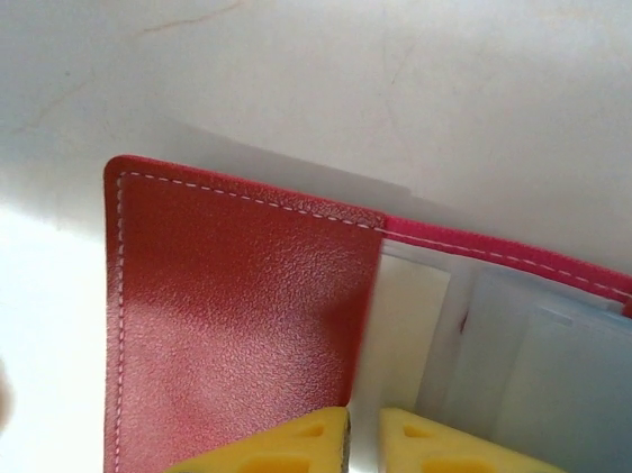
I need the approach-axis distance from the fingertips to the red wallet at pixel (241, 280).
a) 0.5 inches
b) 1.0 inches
a) 0.5 inches
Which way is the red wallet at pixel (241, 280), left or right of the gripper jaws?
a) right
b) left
b) left
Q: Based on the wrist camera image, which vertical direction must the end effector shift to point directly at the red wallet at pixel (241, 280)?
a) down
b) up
b) up
